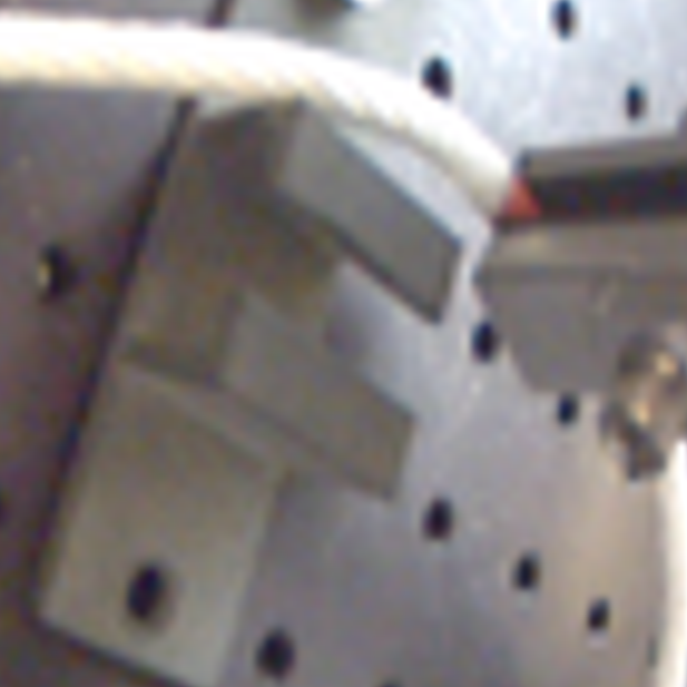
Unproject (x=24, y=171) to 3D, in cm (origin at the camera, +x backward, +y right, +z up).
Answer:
(-12.5, -4.0, 1.6)

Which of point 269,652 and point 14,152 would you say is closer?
point 14,152

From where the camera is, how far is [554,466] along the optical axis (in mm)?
190

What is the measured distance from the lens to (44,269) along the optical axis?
14.5 centimetres

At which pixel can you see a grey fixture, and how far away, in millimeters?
[269,368], 116 millimeters

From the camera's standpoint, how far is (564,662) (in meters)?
0.195

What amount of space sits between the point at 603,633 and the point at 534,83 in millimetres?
84

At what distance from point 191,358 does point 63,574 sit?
0.097ft

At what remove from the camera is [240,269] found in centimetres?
13.9

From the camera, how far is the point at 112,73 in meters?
0.121

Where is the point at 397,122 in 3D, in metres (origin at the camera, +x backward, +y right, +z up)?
(-0.137, 0.007, 0.022)

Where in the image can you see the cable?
(14, 63)

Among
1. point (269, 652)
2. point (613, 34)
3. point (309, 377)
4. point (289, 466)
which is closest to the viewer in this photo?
point (309, 377)

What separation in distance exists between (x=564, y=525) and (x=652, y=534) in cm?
3.1

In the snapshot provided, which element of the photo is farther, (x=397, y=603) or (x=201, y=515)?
(x=397, y=603)

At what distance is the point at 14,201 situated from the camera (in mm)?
124

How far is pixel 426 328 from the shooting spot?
6.61 inches

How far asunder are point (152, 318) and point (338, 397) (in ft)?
0.089

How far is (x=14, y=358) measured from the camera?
125 millimetres
